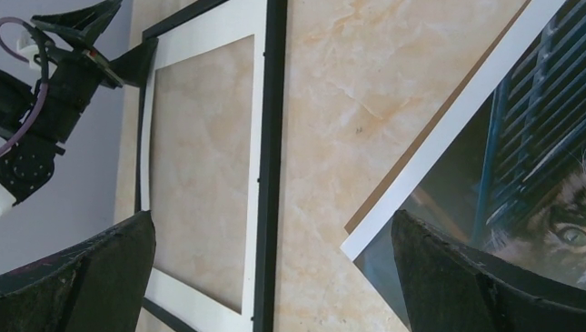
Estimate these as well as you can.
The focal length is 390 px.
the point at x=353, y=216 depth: 32.8 centimeters
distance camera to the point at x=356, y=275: 32.6 centimeters
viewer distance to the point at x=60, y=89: 49.9 centimeters
